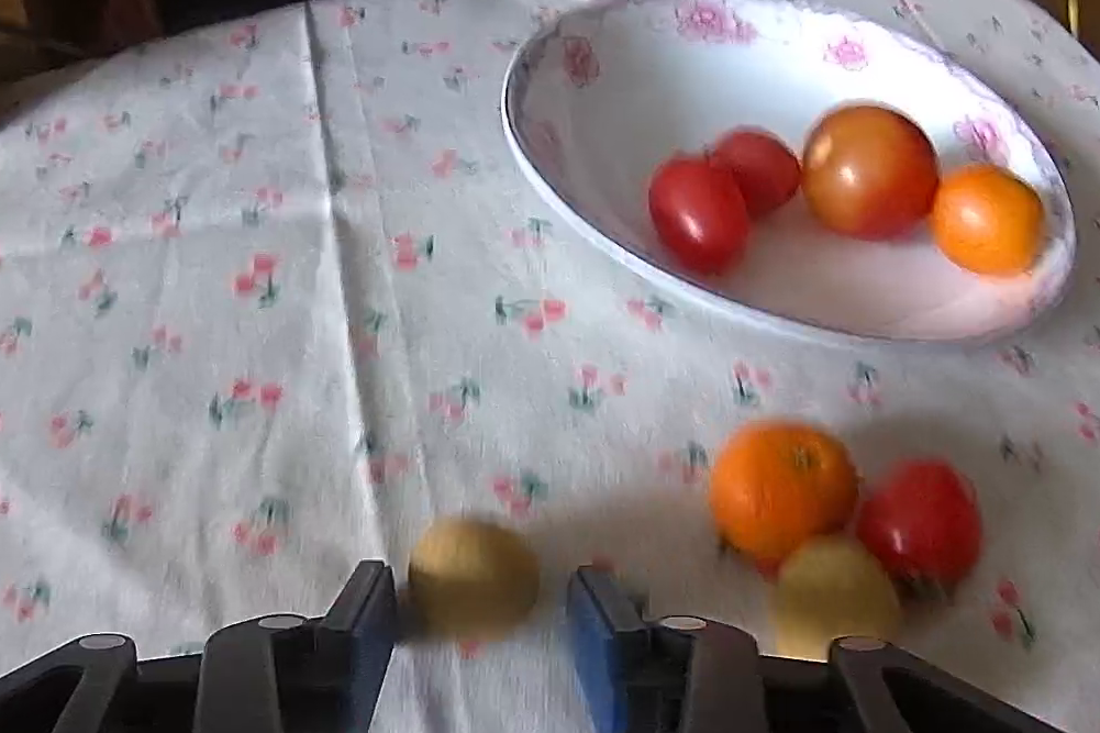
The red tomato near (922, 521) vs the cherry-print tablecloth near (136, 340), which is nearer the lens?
red tomato
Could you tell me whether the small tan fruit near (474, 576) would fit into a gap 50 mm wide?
yes
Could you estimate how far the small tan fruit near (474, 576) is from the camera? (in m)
0.151
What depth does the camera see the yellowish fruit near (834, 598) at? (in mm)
144
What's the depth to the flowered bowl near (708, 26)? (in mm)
280
